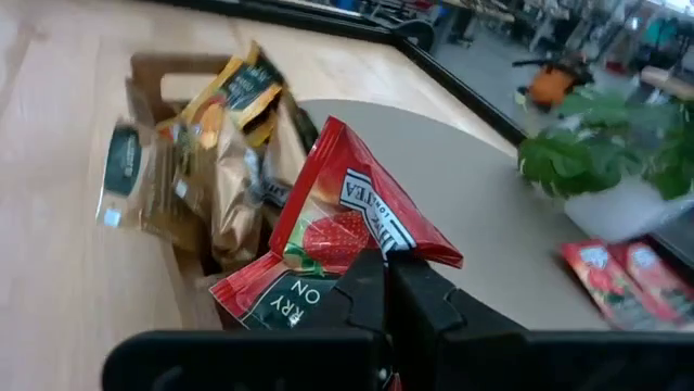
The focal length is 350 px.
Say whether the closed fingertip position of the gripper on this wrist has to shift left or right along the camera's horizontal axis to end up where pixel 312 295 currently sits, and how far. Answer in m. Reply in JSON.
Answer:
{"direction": "left", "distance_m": 0.021}

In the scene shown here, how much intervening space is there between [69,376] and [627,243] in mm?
404

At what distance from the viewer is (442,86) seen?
1.782 feet

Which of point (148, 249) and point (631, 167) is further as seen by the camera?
point (631, 167)

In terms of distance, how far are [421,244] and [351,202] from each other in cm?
2.4

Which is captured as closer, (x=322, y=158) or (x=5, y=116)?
(x=322, y=158)

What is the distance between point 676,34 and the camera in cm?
360.6

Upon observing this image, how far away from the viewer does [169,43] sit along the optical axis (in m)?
0.37

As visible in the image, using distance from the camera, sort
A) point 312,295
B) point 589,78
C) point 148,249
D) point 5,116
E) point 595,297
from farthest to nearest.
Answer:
point 589,78 → point 595,297 → point 5,116 → point 148,249 → point 312,295

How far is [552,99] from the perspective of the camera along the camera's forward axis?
335.8 cm

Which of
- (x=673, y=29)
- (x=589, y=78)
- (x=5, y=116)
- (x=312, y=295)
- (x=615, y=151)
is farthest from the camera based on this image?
(x=673, y=29)

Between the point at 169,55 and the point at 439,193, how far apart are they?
22.8 cm

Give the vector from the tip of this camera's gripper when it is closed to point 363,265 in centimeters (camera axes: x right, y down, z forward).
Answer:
(-0.7, -0.1, -2.1)

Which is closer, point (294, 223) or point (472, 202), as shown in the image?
point (294, 223)

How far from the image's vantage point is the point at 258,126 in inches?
7.51

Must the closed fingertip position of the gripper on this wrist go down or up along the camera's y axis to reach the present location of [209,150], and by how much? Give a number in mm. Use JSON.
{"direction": "up", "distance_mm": 36}

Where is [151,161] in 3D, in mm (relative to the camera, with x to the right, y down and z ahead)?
(-75, -14, 132)

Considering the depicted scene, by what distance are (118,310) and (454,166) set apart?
11.92 inches

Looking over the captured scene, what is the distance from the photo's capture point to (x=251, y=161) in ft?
0.44

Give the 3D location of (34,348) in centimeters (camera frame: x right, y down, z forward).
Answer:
(-12.3, 5.9, 13.6)

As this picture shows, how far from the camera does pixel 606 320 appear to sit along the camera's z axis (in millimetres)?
248

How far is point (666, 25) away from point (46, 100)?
5.20m

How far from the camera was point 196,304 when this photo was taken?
6.58 inches

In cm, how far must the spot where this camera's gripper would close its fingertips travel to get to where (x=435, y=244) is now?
1.9

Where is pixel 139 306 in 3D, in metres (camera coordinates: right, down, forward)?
(-0.096, 0.050, 0.159)

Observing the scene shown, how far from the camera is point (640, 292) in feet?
0.91

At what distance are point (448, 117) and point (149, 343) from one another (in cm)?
45.9
